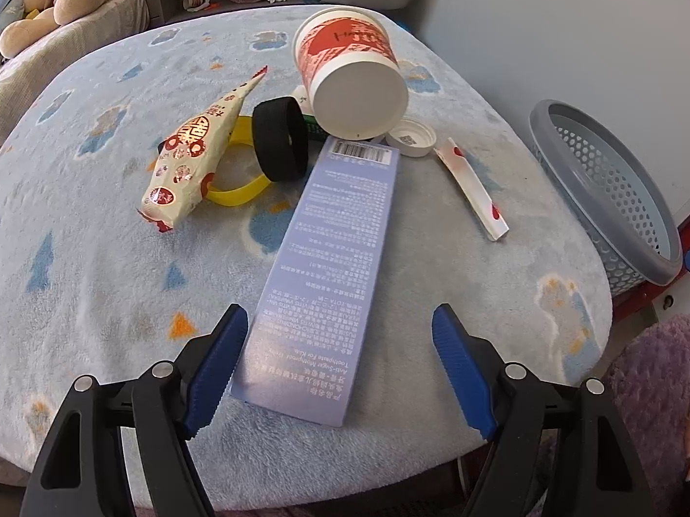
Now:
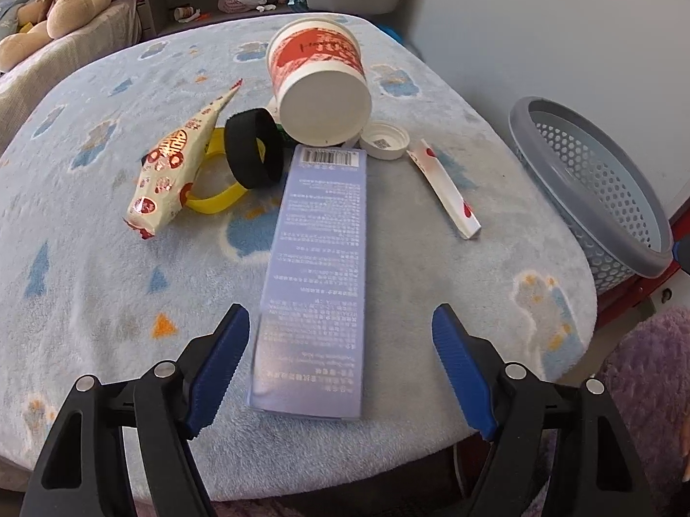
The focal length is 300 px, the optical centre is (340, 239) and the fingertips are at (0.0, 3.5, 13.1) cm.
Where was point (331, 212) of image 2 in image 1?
[353, 208]
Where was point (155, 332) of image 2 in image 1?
[172, 332]
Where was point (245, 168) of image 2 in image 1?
[272, 159]
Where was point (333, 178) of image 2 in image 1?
[361, 174]
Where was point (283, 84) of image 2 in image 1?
[317, 73]
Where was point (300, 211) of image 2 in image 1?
[320, 203]
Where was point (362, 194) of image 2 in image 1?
[388, 193]
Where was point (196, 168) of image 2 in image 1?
[219, 157]
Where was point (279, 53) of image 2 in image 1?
[310, 41]
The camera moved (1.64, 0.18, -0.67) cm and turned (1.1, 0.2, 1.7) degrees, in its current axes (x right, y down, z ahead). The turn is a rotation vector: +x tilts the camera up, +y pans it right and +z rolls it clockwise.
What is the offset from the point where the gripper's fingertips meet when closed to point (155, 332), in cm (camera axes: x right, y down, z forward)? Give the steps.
Same point in image 1: (172, 332)
Lens distortion: too large to triangulate
Estimated depth ≈ 13.6 cm
Right of the camera ≈ -10.1 cm
Down from the camera ≈ 5.1 cm
From the fingertips = (right, down, depth) - fingertips = (-10.1, 5.1, 13.6) - (0.0, 3.5, 13.1) = (-10.1, 1.6, 0.5) cm
Between the fingers? no
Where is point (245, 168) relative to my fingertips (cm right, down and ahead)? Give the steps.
Same point in image 1: (272, 159)
Lens distortion: too large to triangulate
Estimated depth ≈ 16.0 cm
Right of the camera ≈ -5.4 cm
Down from the camera ≈ -4.1 cm
From the fingertips = (right, down, depth) - fingertips = (-5.4, -4.1, 16.0) - (0.0, 3.5, 13.1) = (-5.4, -7.6, 2.9) cm
Between the fingers? no
